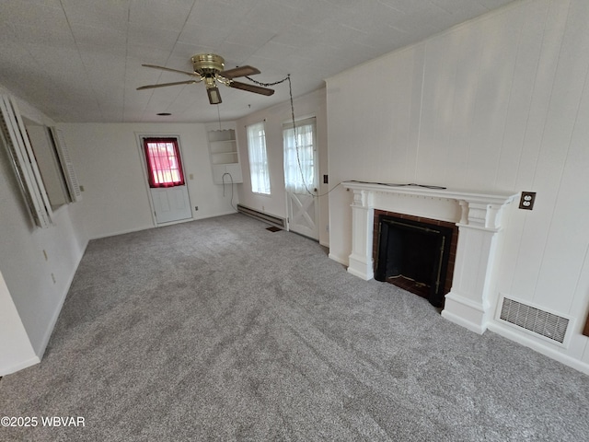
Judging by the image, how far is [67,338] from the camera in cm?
220

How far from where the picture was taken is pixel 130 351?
2010mm

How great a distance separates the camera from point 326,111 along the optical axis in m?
3.39

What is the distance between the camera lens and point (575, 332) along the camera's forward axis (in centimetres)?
168

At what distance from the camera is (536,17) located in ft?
5.04

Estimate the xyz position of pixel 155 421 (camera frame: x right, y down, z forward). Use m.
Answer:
(-0.81, 1.17, 1.46)

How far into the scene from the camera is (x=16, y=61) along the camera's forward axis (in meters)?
1.94

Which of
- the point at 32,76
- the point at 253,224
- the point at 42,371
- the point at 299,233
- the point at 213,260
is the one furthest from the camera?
the point at 253,224

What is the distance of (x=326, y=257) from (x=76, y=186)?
169 inches

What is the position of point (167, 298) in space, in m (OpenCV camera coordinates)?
(-1.40, 0.86, 2.76)

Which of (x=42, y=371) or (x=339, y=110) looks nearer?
(x=42, y=371)

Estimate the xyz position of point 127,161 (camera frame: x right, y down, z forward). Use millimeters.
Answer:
(-3509, -1247, 5230)

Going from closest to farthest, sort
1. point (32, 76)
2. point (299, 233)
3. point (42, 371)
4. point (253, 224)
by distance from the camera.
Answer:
point (42, 371), point (32, 76), point (299, 233), point (253, 224)

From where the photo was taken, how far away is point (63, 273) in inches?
120

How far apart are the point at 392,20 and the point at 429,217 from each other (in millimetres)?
1605

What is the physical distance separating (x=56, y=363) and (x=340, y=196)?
311 centimetres

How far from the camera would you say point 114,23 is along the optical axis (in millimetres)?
1522

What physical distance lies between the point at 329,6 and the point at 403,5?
46 cm

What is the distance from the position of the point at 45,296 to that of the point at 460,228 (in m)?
3.81

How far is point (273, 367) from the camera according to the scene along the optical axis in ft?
5.85

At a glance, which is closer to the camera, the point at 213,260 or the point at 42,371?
the point at 42,371

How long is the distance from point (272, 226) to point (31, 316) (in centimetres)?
369

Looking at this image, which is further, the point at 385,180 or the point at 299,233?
the point at 299,233
